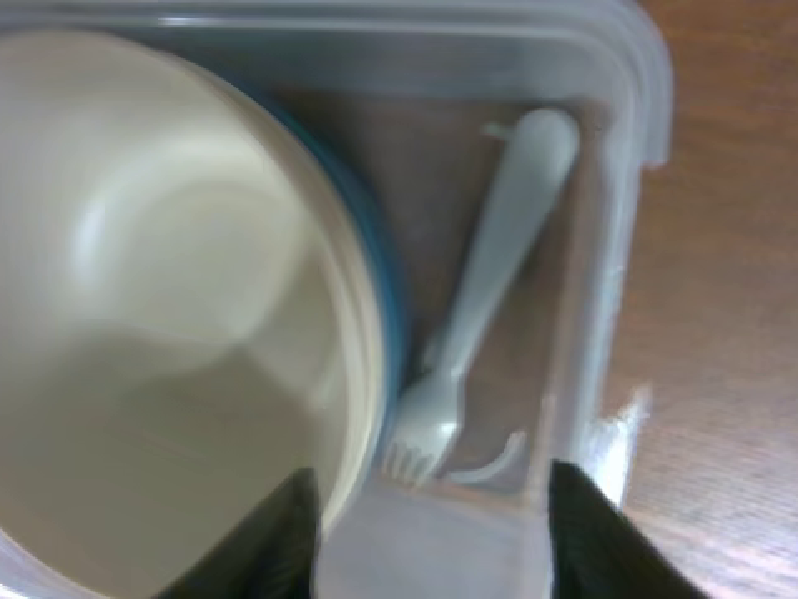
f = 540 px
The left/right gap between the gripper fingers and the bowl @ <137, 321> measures 5 inches to the left.
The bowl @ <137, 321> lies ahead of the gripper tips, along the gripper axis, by 5 inches.
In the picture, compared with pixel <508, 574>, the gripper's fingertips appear higher.
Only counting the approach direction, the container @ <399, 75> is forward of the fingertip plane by 6 inches.
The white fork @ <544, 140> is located 5 inches from the end effector's fingertips.
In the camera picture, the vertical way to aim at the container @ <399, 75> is up.
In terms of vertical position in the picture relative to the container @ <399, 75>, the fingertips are further down.
